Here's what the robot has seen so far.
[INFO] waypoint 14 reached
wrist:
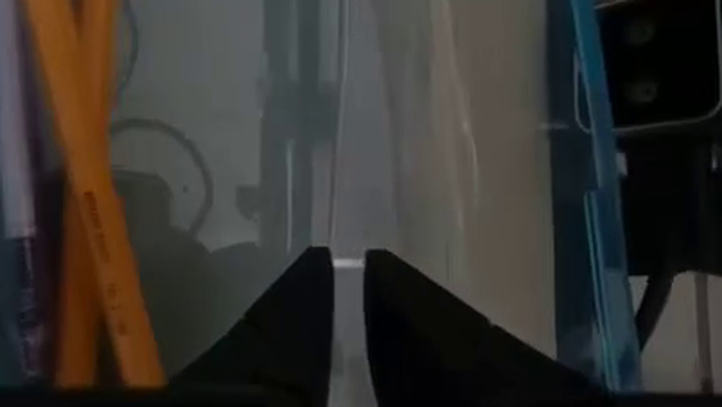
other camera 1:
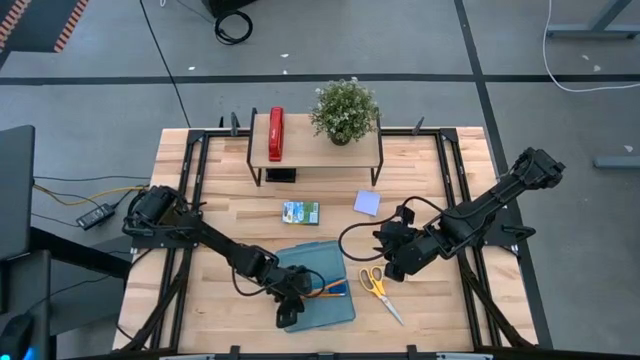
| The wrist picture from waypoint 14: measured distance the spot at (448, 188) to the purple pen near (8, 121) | 4.6 inches |
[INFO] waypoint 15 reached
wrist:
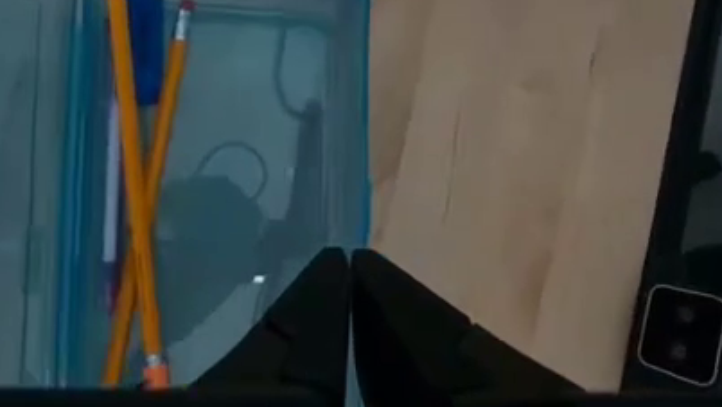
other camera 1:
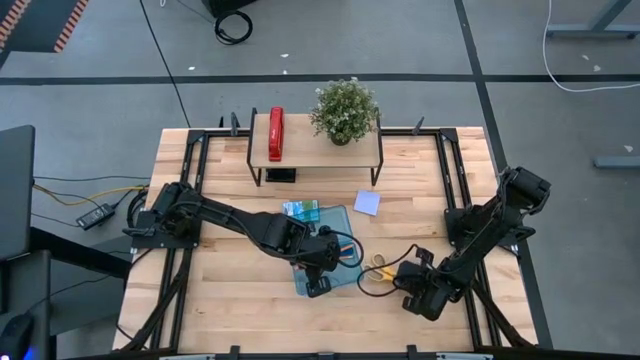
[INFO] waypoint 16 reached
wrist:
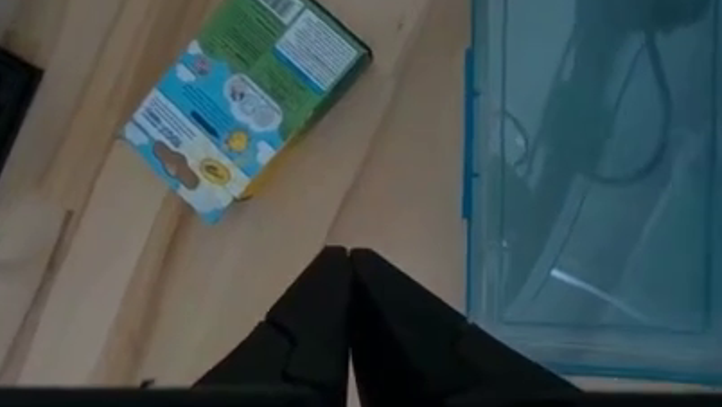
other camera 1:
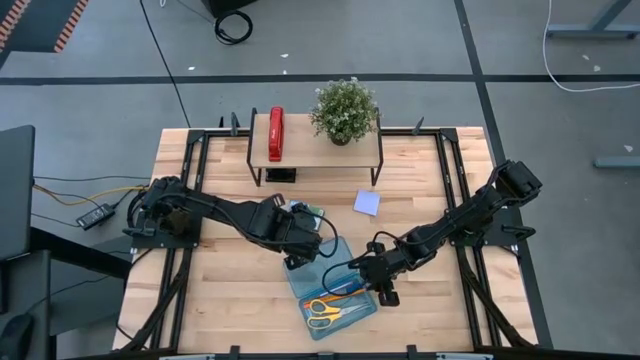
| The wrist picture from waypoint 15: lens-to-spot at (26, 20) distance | 9.7 inches |
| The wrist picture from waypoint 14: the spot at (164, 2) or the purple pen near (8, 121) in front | the purple pen near (8, 121) |
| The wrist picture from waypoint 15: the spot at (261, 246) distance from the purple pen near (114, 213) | 2.7 inches |
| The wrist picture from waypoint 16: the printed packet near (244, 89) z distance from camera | 11.0 inches |
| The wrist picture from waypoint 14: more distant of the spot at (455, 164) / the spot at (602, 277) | the spot at (602, 277) |
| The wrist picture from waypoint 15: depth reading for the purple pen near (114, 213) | 10.0 inches |
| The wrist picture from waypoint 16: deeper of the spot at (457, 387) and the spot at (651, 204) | the spot at (651, 204) |
